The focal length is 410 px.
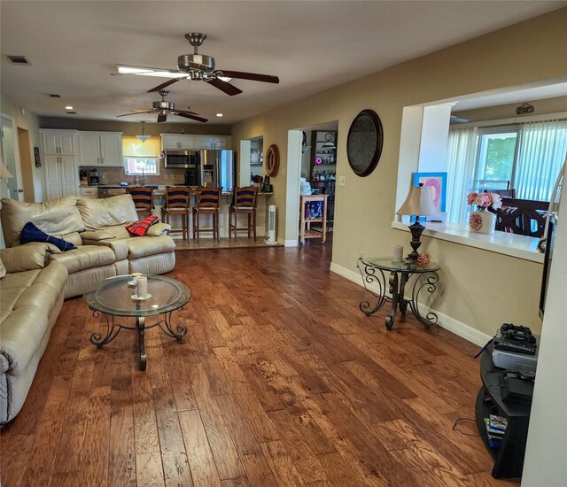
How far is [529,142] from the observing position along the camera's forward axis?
591cm

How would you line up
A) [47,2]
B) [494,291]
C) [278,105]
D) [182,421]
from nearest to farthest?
[182,421] → [47,2] → [494,291] → [278,105]

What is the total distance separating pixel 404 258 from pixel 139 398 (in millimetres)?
2699

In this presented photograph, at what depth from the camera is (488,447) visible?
2025 millimetres

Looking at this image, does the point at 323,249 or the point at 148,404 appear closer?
the point at 148,404

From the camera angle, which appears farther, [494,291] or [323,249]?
[323,249]

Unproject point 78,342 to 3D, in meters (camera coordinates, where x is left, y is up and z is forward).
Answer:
(1.57, -0.76, 3.17)

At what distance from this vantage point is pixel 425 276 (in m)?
3.88

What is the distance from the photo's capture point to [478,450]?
2043 millimetres

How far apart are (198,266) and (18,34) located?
126 inches

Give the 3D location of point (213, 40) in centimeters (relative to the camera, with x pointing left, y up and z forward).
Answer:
(56, 165, 336)

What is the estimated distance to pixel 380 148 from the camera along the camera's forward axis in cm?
443

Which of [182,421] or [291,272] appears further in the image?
[291,272]

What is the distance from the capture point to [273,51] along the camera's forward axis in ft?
12.0

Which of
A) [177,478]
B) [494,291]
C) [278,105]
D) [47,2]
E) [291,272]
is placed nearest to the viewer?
[177,478]

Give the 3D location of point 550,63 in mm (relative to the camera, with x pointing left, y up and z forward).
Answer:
(-1694, 1144, 2631)

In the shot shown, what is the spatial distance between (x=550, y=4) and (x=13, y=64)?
4.77 m

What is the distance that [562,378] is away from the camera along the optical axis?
1.35 meters

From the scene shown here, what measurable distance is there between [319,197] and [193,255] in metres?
2.60

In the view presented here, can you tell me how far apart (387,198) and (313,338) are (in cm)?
183

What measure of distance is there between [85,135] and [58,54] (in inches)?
253

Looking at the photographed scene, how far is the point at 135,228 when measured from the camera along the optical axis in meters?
5.20

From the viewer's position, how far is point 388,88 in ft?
13.9
